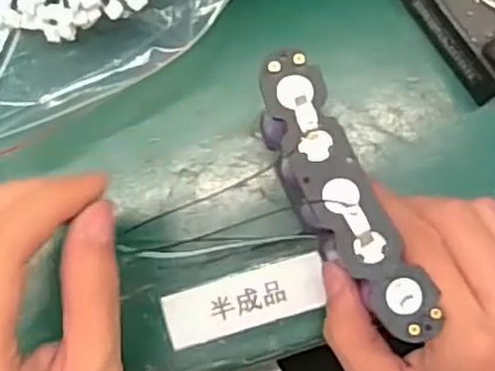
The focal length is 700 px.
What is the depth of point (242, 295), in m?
0.331
